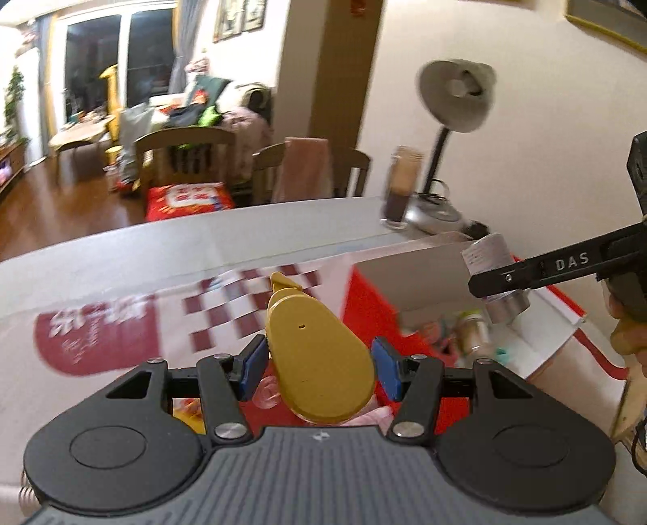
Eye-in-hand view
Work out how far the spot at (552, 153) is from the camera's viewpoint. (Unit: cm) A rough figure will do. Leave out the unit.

55

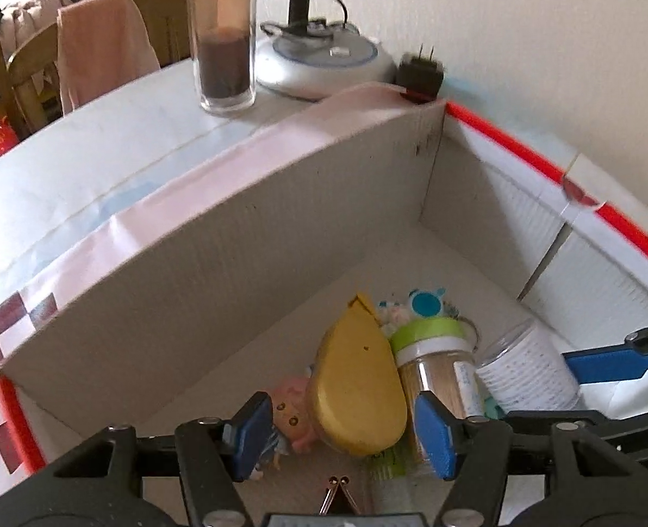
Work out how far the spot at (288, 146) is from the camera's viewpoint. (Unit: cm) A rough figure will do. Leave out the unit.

36

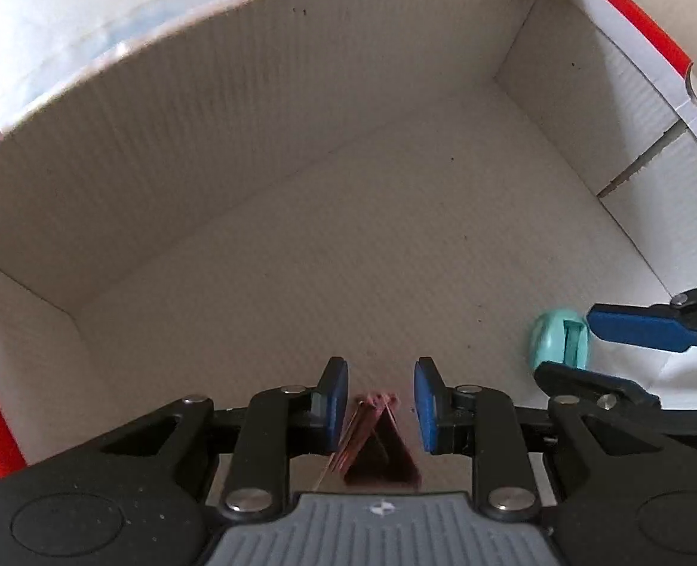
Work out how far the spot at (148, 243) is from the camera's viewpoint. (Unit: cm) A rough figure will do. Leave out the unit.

18

